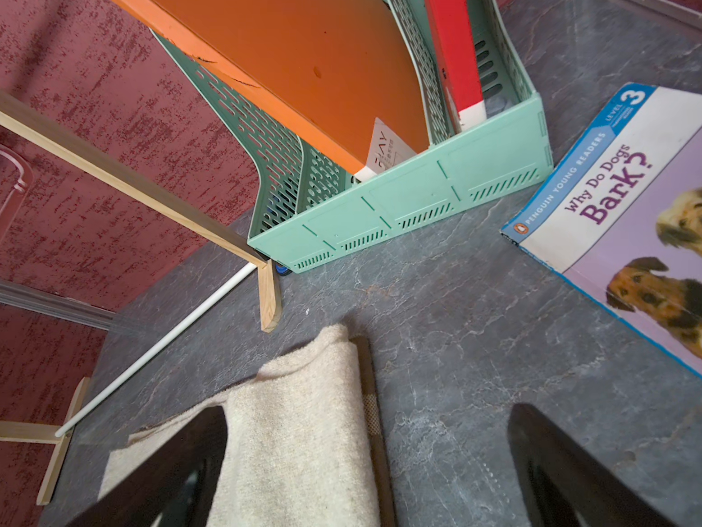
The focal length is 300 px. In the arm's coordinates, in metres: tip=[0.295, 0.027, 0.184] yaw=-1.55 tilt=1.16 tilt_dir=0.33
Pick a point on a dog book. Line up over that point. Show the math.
Dog book: at (685, 220)
Going straight down, the gripper lands at: (505, 453)
Offset right in the picture ~ 0.148 m
Offset up in the picture ~ 0.120 m
Picture right, in the arm's axes = (cos(yaw), sin(yaw)) = (cos(-1.55), sin(-1.55)) = (0.021, -1.000)
Picture up, in the arm's axes = (-sin(yaw), cos(yaw)) = (1.000, 0.021)
Move = offset right * picture right + offset up * picture up = 0.148 * (0.021, -1.000) + 0.120 * (1.000, 0.021) = (0.123, -0.145) m
Goal = tip + move = (0.295, 0.027) + (0.123, -0.145) = (0.418, -0.118) m
Distance to move = sqrt(0.123**2 + (-0.145)**2) = 0.190 m
Lined up before moving (within 0.02 m)? 0.190 >= 0.02, so no
